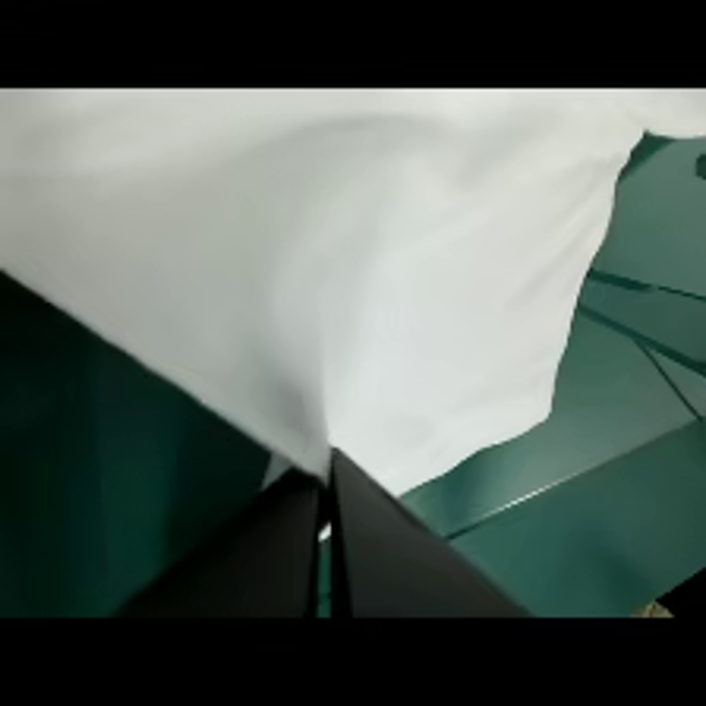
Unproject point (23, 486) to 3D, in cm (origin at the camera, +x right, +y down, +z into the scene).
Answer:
(-7.5, 3.0, 18.6)

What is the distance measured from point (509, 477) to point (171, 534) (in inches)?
5.91

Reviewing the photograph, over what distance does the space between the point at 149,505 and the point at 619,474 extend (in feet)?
0.799

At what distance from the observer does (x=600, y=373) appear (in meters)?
0.317

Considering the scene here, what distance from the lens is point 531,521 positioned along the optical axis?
33.4cm

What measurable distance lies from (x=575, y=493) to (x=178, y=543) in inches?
7.90

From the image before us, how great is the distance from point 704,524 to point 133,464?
375 millimetres

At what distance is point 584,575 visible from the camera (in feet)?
1.266

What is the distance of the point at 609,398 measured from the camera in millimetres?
330

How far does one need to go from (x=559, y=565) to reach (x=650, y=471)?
0.068 meters

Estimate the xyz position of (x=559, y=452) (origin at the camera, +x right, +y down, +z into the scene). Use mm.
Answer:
(99, 37, 324)

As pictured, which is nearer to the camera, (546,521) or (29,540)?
(29,540)

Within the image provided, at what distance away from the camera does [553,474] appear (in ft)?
1.077

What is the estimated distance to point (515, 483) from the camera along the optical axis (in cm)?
31.4

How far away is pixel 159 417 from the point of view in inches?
7.87

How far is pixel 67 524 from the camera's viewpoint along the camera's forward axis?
0.198m

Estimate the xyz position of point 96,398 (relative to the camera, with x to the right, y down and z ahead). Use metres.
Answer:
(-0.058, 0.008, 0.188)

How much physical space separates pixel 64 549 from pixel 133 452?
0.032m

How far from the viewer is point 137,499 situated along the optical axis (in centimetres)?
20.7
